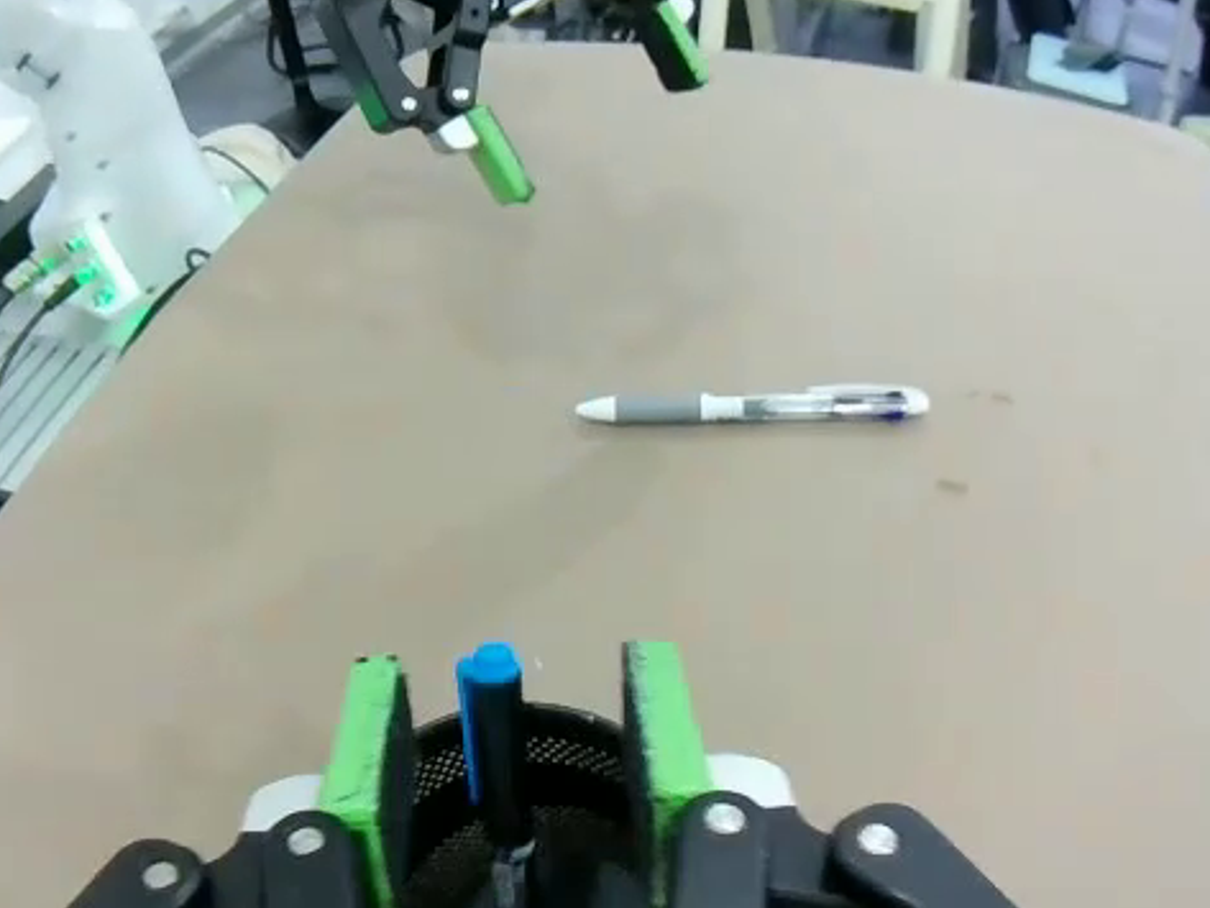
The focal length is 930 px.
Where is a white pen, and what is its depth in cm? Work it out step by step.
Position in the image: (881, 402)
Endpoints: (576, 406), (929, 401)
Span in the image = sqrt((929 - 576)**2 + (406 - 401)**2) = 353 px
True span ~ 14.3 cm
Depth = focal length * true span / span in the image = 930 * 14.3 / 353 = 37.7 cm
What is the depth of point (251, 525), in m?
0.367
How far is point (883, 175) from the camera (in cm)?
45.8
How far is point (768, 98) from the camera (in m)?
0.529
